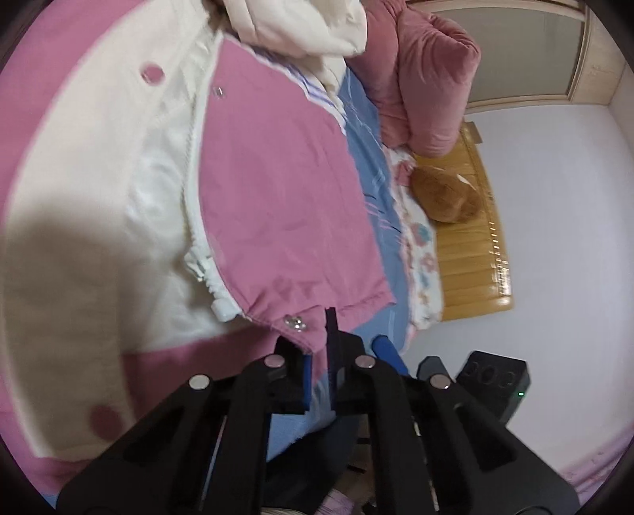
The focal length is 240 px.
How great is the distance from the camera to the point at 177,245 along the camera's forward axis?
0.106m

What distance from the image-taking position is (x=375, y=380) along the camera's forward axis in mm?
70

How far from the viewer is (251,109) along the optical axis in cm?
15.9

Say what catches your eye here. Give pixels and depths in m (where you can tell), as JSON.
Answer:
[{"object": "brown plush toy", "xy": [443, 194], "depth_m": 0.841}, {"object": "metal snap", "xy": [294, 324]}, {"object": "wooden headboard", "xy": [475, 237], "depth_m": 1.061}, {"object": "jacket", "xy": [277, 190], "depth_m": 0.175}]

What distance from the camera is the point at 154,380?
0.082 meters

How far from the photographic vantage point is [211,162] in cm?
12.4

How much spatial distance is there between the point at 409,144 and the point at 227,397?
3.544ft

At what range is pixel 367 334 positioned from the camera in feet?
1.088

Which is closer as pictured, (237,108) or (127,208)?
(127,208)

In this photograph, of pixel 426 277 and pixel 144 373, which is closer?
pixel 144 373

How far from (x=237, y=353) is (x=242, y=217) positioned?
0.082 m

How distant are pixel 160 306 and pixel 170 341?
0.060 ft

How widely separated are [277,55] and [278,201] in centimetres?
18.9

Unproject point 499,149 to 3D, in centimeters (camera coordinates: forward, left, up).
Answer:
(105.8, -109.8, 62.4)

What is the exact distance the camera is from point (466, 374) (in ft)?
0.671

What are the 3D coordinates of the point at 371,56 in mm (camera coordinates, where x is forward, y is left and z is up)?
(535, -160, 585)

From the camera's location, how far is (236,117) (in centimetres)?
14.4

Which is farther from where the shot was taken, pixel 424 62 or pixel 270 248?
pixel 424 62
